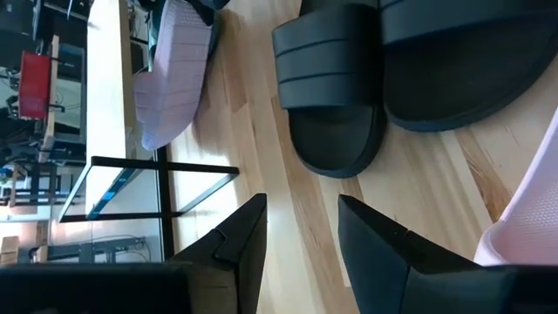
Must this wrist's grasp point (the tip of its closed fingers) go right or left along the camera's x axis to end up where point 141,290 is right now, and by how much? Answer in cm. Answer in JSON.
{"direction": "left", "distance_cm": 2.8}

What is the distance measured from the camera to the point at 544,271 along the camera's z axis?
3.5 cm

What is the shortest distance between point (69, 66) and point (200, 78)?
362.3 cm

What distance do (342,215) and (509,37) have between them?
16.9cm

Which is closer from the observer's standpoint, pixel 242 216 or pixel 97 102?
pixel 242 216

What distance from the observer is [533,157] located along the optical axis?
0.581ft

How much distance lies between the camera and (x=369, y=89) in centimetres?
22.1

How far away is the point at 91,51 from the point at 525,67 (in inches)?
24.21

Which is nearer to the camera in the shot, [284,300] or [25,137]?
[284,300]

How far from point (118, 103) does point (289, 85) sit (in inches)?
8.78

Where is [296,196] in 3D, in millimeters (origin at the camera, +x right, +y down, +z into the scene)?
(17, 42, 321)

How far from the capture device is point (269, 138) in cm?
35.9

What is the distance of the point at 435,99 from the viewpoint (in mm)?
197

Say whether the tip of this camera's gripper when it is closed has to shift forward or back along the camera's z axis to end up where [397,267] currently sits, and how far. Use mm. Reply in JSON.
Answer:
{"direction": "back", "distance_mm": 47}

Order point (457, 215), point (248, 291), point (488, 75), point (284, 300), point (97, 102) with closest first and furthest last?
point (248, 291) < point (488, 75) < point (457, 215) < point (284, 300) < point (97, 102)

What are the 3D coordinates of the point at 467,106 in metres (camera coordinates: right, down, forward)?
(0.122, -0.034, 0.183)

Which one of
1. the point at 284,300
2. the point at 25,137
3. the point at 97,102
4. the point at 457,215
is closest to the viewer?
the point at 457,215

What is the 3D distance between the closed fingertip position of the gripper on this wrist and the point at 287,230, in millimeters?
225

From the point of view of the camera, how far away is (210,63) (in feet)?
1.596

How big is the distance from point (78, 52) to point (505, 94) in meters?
4.137

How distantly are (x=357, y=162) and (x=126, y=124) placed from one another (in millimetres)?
257

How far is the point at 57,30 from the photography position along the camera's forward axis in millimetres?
3214

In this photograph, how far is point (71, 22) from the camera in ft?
10.883

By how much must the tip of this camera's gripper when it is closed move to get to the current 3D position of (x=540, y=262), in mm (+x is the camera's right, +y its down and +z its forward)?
(130, 37, 42)

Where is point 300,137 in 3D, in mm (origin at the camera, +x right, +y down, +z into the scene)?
(20, -22, 286)

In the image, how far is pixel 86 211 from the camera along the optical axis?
1.379 ft
